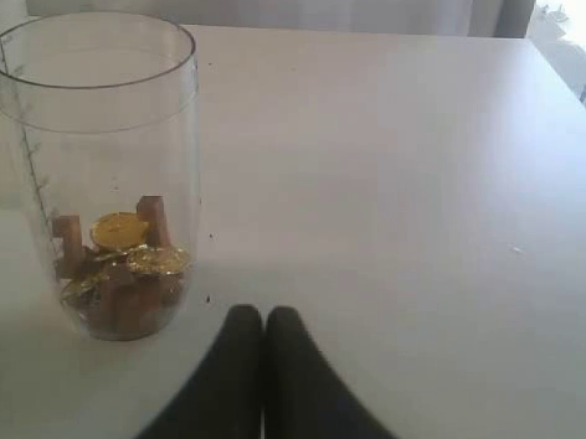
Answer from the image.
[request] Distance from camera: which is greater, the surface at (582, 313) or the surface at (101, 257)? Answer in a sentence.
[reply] Of the surface at (582, 313) and the surface at (101, 257), the one sitting further away is the surface at (582, 313).
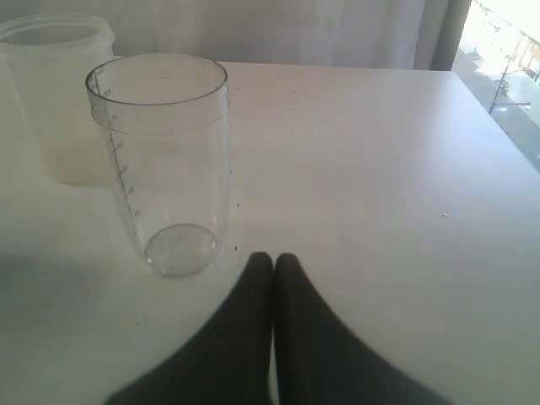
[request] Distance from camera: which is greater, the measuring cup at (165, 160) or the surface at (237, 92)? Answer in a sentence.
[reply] Of the measuring cup at (165, 160) and the surface at (237, 92), the one sitting further away is the surface at (237, 92).
